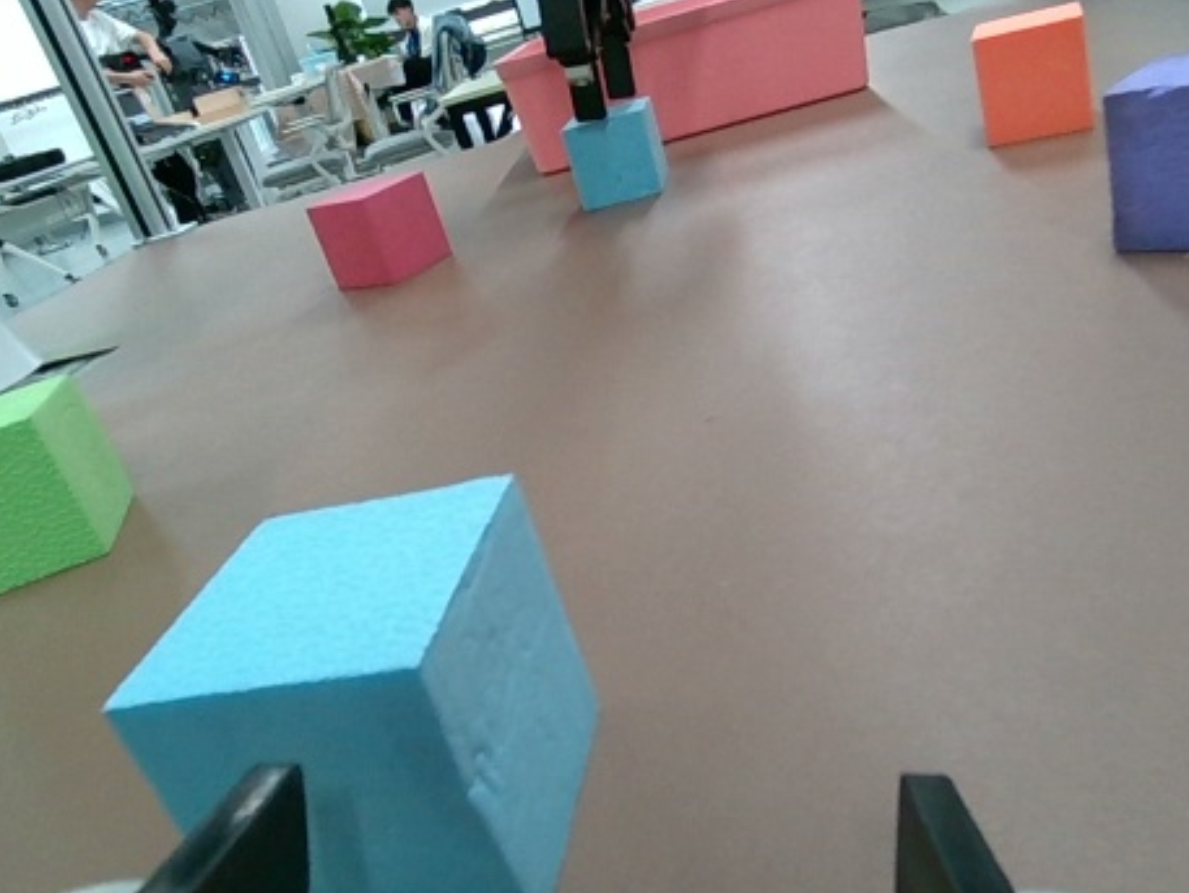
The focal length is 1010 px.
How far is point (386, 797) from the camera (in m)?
0.165
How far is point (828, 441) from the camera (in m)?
0.318
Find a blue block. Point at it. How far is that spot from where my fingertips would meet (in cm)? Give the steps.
Where the fingertips would meet: pixel (611, 792), depth ≈ 16.4 cm
Blue block: pixel (378, 644), depth ≈ 16.1 cm
Ahead = object depth − fingertip depth = 16.1 − 16.4 = -0.3 cm
Right of the fingertips ≈ -3.7 cm
Down from the fingertips ≈ -2.5 cm
Total distance = √(ahead² + right² + down²) = √((-0.3)² + (-3.7)² + (-2.5)²) = 4.5 cm
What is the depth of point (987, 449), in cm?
28.9
